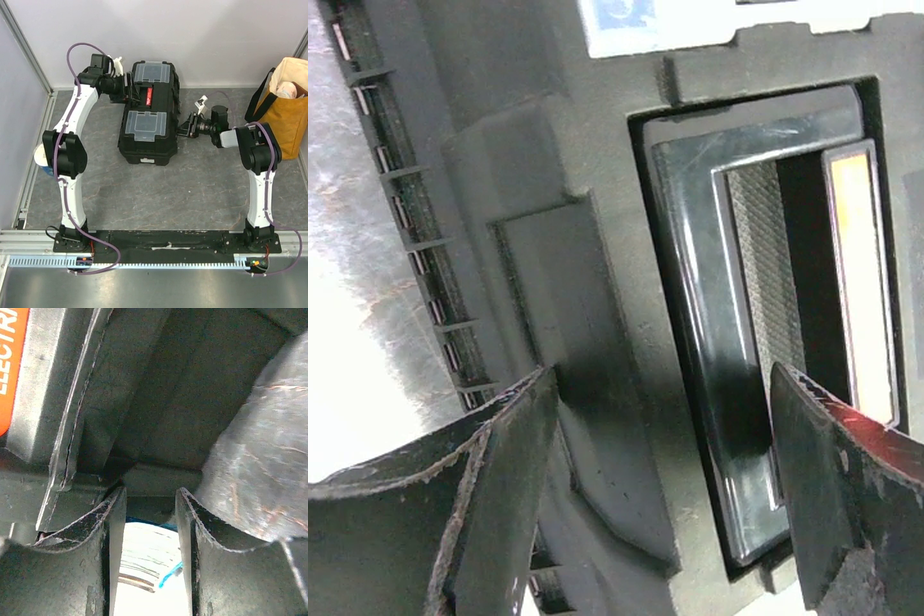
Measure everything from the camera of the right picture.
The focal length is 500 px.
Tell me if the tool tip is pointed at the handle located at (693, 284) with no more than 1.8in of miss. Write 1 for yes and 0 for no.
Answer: 1
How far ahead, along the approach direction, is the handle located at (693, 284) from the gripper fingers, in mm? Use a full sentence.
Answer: In the gripper's forward direction, the gap from the tips to the handle located at (693, 284) measures 7mm.
